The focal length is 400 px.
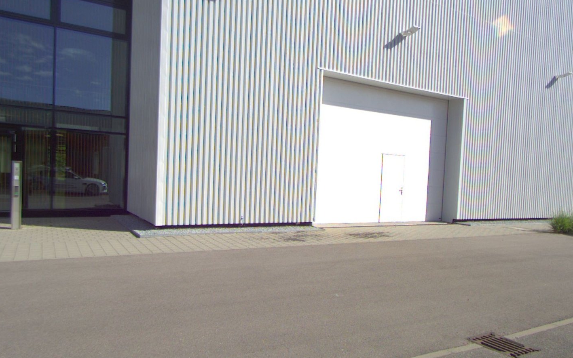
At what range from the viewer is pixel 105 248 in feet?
22.6

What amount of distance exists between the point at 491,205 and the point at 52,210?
15756 millimetres

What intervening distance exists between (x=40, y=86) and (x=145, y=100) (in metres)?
3.60

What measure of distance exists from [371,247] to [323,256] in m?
1.58

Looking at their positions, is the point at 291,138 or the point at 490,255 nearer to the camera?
the point at 490,255

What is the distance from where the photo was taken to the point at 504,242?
10.8 metres

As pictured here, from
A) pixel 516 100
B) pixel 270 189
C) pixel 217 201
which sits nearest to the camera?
pixel 217 201

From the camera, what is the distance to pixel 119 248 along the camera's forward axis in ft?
23.2

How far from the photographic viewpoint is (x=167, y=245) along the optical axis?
749cm

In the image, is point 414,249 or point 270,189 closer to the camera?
point 414,249

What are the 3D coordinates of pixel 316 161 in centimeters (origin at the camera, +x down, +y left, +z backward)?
(-51, -90, -1244)

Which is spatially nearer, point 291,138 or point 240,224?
point 240,224

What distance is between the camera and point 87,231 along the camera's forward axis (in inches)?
334

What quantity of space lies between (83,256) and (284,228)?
5.29m

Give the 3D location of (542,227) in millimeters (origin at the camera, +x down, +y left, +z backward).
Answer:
(1620, -8778, -14383)

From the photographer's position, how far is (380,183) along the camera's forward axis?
13.9 metres

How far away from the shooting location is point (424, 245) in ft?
30.6

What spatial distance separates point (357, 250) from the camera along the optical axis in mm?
8283

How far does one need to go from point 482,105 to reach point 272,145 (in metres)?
9.31

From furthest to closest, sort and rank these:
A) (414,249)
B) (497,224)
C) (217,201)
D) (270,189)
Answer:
(497,224)
(270,189)
(217,201)
(414,249)

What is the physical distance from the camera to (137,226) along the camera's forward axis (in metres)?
9.19

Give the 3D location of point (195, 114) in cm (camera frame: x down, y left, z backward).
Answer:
(-150, 222, -958)

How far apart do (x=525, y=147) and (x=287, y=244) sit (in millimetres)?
13623
